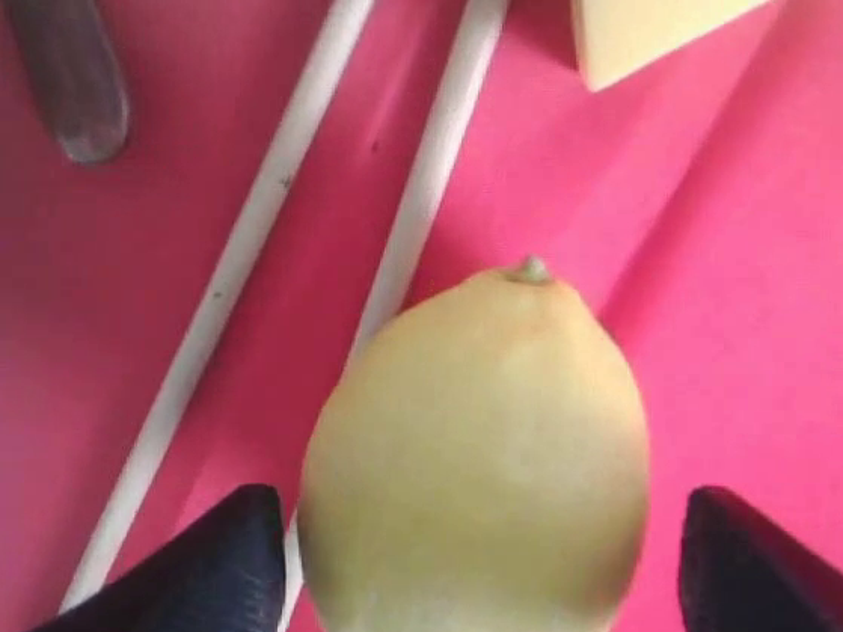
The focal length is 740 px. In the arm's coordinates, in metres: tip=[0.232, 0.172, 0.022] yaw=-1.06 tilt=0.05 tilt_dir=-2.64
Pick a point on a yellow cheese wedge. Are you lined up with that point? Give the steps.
Yellow cheese wedge: pixel (622, 33)
Where the gripper would land: (489, 541)
Error right in the picture ≈ 0.016 m
Error up in the picture ≈ 0.076 m
Picture right, in the arm's axes = (cos(yaw), sin(yaw)) = (cos(-1.06), sin(-1.06)) = (0.489, -0.872)
Picture up, in the arm's axes = (-sin(yaw), cos(yaw)) = (0.872, 0.489)
Move = error right × picture right + error up × picture up = 0.016 × (0.489, -0.872) + 0.076 × (0.872, 0.489) = (0.074, 0.023) m
Target = tip + move = (0.232, 0.172) + (0.074, 0.023) = (0.306, 0.195) m
Distance to move = √(0.074² + 0.023²) = 0.077 m
Lined up (within 0.02 m)? 0.077 ≥ 0.02, so no
